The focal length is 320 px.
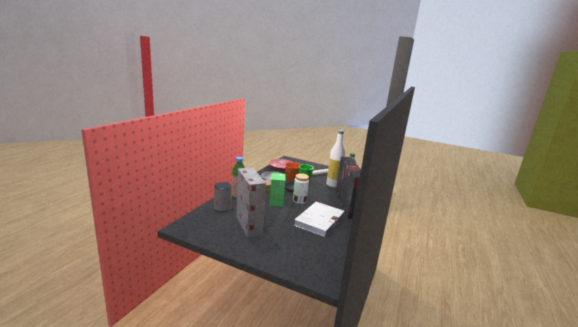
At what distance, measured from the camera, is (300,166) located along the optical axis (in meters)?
1.695

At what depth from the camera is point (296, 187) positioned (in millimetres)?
1475

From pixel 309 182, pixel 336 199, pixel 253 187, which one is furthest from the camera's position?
pixel 309 182

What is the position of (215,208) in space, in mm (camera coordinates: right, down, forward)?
(-311, 189, 1372)

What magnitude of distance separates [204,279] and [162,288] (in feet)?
0.751

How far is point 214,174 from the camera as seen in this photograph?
2.021 meters

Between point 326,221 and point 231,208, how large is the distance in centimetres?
41.5

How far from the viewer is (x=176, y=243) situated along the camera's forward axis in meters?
1.175

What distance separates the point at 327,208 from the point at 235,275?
0.847 m

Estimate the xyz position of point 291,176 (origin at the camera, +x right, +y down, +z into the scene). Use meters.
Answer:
(0.013, 0.071, 1.732)

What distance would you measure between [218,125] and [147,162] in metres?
0.551

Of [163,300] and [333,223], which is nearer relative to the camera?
[333,223]

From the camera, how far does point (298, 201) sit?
1.490 metres

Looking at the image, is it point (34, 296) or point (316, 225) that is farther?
point (34, 296)

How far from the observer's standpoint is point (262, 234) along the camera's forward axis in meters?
1.232

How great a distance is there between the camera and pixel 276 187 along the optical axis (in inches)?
56.22

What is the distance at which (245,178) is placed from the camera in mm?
1181
